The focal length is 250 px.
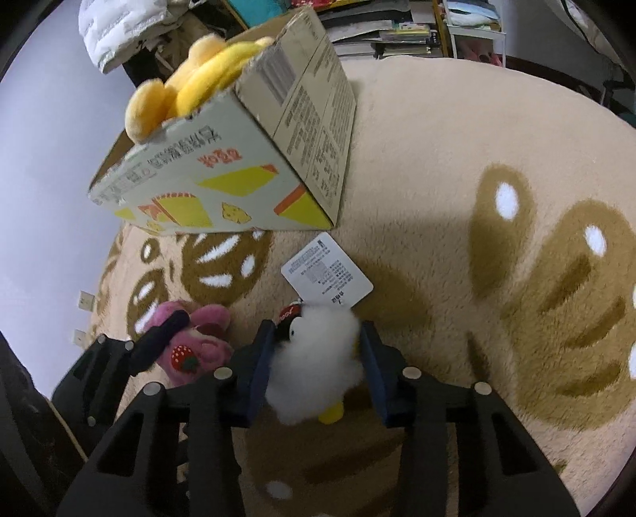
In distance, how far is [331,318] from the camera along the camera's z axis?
0.371 ft

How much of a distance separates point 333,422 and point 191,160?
15.6cm

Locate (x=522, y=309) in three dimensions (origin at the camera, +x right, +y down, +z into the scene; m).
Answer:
(0.114, 0.025, 0.099)

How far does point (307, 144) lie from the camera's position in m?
0.12

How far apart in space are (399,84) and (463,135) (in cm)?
10.2

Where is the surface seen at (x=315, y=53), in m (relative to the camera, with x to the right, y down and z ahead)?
(-0.001, -0.134, 0.114)

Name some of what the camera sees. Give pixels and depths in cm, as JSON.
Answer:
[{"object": "box", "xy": [223, 187], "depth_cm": 12.8}]

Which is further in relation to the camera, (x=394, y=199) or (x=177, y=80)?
(x=394, y=199)

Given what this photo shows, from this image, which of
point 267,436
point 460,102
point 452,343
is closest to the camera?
point 452,343

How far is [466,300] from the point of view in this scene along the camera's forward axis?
116 millimetres

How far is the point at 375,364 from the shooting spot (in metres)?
0.09

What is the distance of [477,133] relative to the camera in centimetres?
14.2

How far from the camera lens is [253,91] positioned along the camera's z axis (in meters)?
0.07

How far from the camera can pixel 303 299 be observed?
0.505ft

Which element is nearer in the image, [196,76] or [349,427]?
[196,76]

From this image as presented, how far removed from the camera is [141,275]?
0.836ft

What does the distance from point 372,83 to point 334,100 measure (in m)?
0.11

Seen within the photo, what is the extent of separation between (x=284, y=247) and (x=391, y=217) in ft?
0.25
